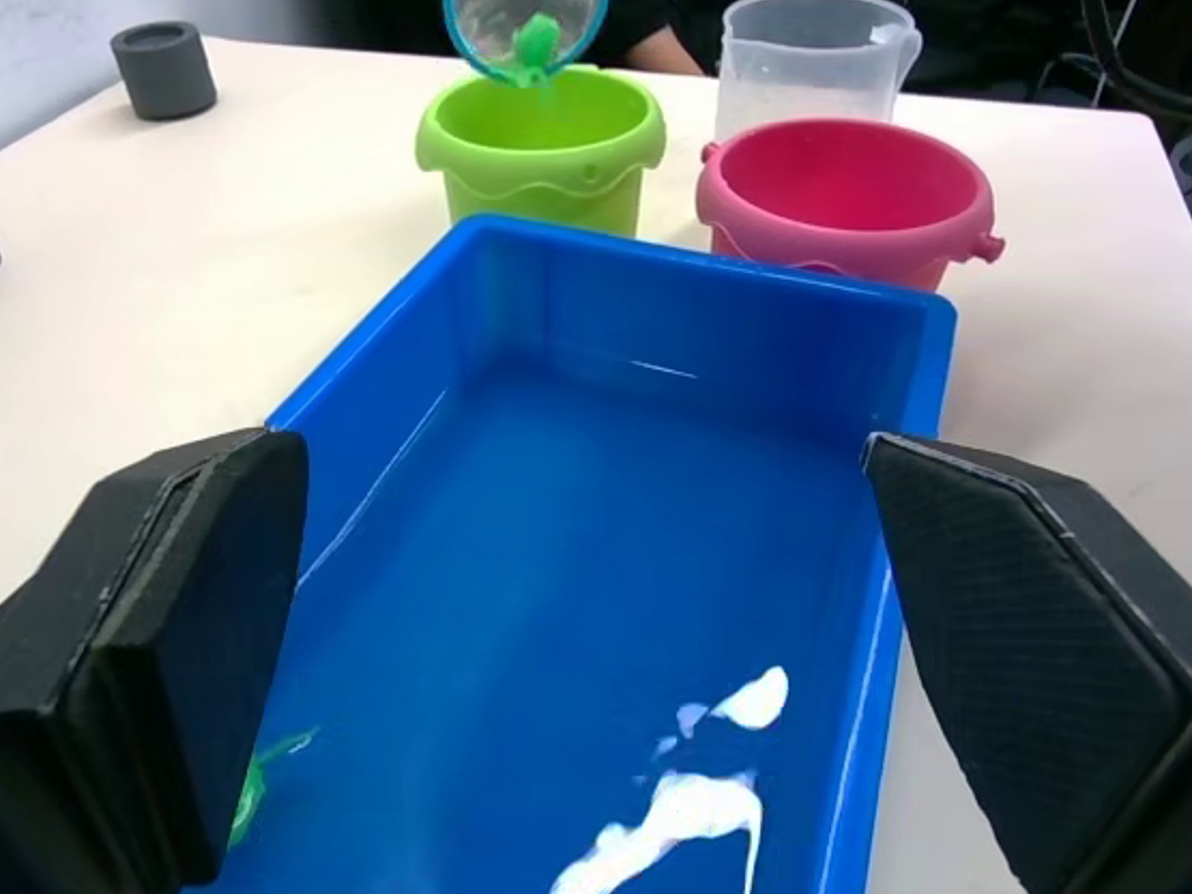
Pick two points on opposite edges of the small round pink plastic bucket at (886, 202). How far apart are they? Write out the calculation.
Physical size ≈ 11.9 cm
Endpoints: (702, 170), (994, 222)
Size in the image = √((994 - 702)² + (222 - 170)²) = 297 px
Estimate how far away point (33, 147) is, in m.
0.650
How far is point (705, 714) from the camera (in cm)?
24.9
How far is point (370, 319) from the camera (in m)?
0.304
